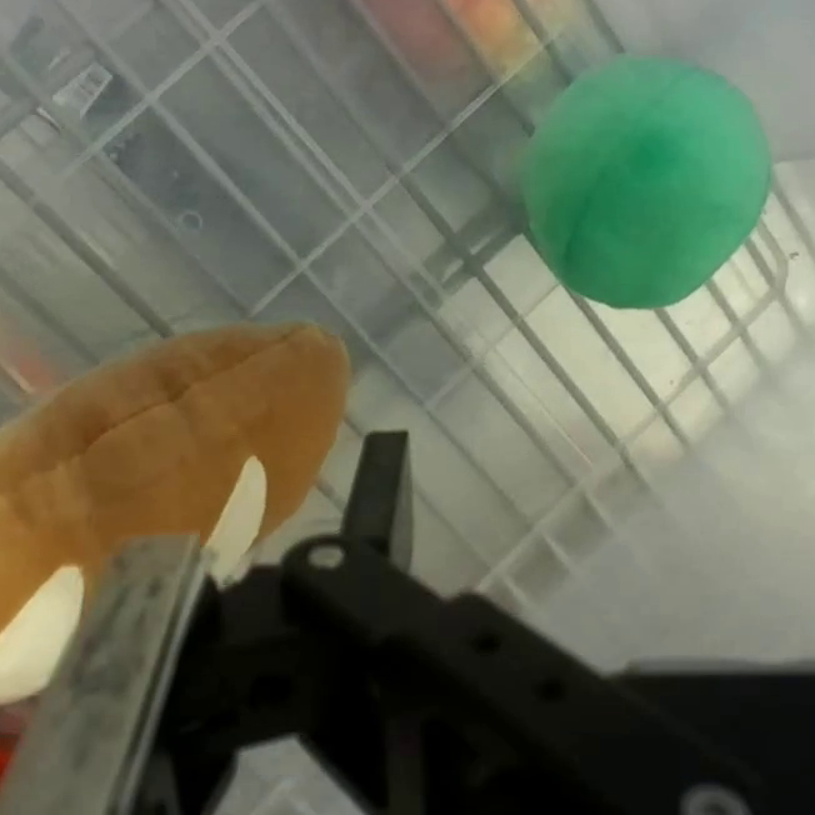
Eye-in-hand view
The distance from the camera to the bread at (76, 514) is 21.5cm.
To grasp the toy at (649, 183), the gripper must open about 6.5cm.
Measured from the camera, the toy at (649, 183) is 22.6cm away.
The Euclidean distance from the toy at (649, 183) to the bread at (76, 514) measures 15.8cm.
